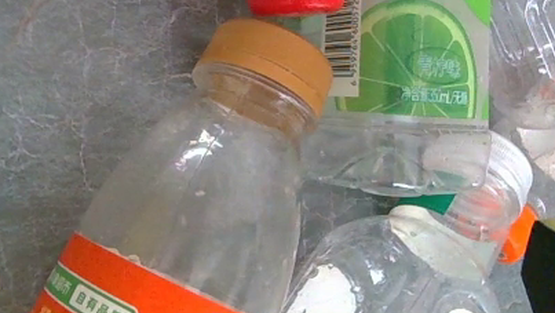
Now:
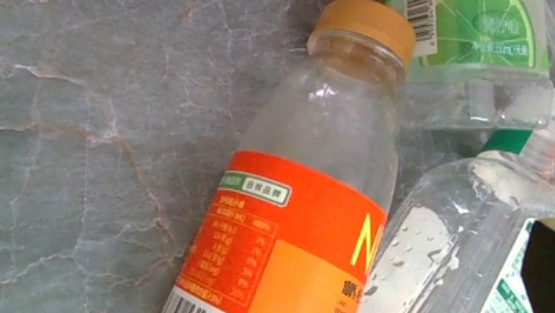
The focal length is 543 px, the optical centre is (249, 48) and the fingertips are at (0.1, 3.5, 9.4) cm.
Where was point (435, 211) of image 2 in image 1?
[344, 275]
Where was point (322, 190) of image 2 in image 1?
out of view
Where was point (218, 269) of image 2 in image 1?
out of view
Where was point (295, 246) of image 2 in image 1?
out of view
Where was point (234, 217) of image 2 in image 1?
out of view
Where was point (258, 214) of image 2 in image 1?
out of view
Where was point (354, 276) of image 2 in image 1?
out of view
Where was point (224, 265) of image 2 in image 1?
out of view
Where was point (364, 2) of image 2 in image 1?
[270, 27]
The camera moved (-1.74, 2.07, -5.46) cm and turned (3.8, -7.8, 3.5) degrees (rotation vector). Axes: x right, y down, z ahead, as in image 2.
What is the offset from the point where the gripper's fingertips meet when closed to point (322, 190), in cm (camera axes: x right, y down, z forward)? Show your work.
In image 1: out of view, so can't triangulate
Depth ≈ 16.5 cm
Right of the camera = (x − centre x) × depth / focal length = (322 − 249) × 16.5 / 543 = 2.2 cm
Down from the camera = (y − centre y) × depth / focal length = (190 − 48) × 16.5 / 543 = 4.3 cm
From the fingertips = (right, down, depth) − fingertips = (2.2, 4.3, 16.5) − (0.1, 3.5, 9.4) = (2.1, 0.8, 7.1) cm
Is that point where the fingertips would close? no
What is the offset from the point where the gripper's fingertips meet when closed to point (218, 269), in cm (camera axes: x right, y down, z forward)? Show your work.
In image 1: out of view, so can't triangulate
Depth ≈ 15.5 cm
Right of the camera = (x − centre x) × depth / focal length = (218 − 249) × 15.5 / 543 = -0.9 cm
Down from the camera = (y − centre y) × depth / focal length = (269 − 48) × 15.5 / 543 = 6.3 cm
From the fingertips = (right, down, depth) − fingertips = (-0.9, 6.3, 15.5) − (0.1, 3.5, 9.4) = (-1.0, 2.8, 6.1) cm
Is that point where the fingertips would close? no
